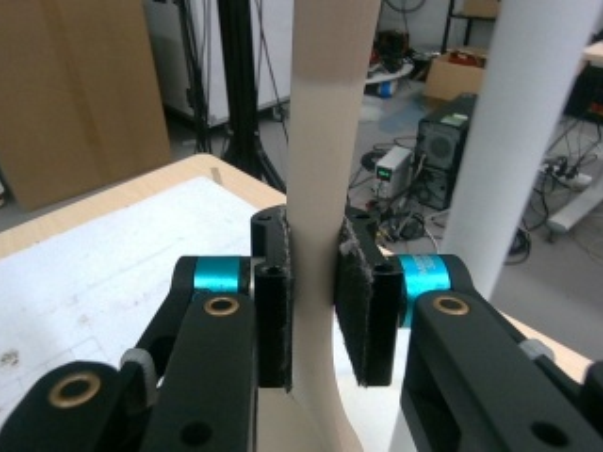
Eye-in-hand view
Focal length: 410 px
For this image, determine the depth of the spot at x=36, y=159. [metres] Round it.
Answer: Around 1.65 m
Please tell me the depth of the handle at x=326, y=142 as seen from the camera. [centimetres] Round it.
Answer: Around 8 cm
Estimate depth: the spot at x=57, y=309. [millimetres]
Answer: Around 422 mm
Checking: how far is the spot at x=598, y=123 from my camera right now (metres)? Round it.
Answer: Around 2.36 m
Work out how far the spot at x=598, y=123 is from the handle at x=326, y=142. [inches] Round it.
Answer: Around 112 in
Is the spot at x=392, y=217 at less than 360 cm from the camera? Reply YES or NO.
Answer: YES
